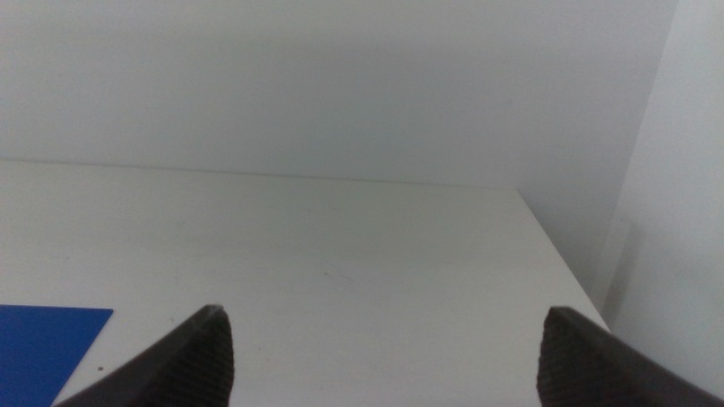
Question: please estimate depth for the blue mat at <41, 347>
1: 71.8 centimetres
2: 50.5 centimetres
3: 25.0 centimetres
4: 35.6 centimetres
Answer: 4

